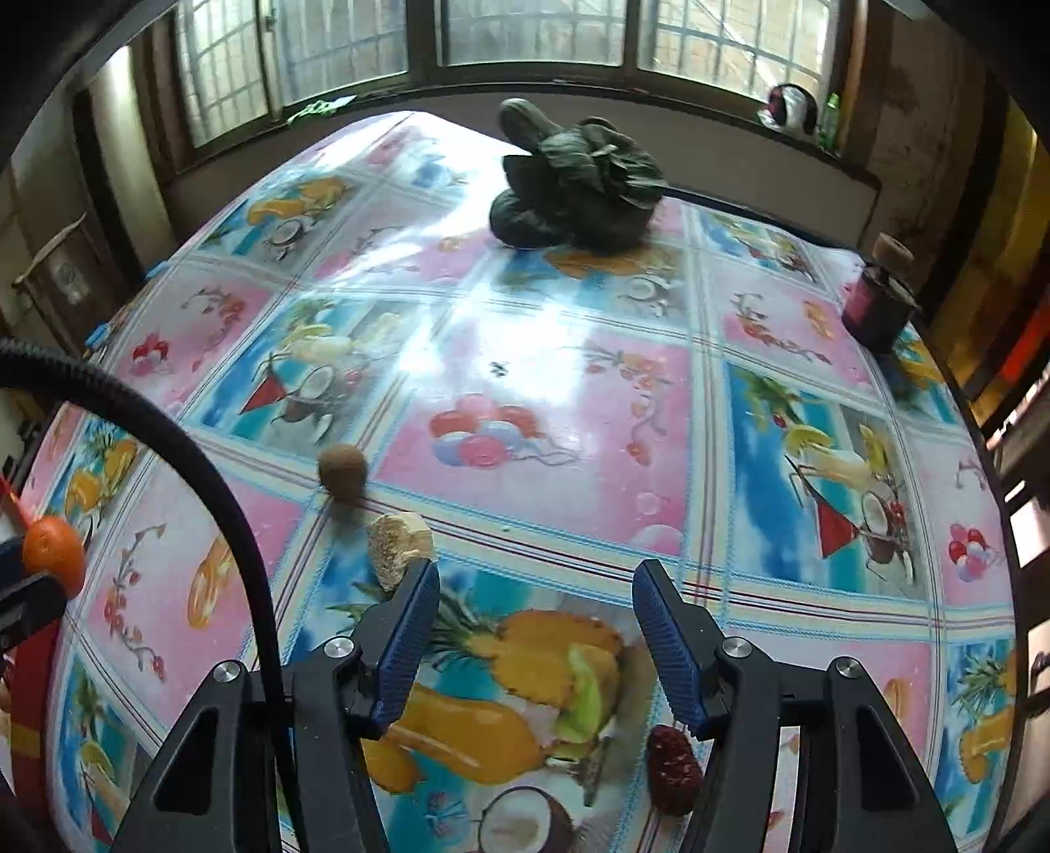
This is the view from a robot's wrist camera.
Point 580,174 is 55 millimetres above the table.
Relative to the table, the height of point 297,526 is 0 millimetres.
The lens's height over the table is 138 millimetres.
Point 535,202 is 28 millimetres above the table.
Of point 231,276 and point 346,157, point 231,276 is lower.
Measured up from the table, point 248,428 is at 0 millimetres.
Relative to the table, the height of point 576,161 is 63 millimetres.
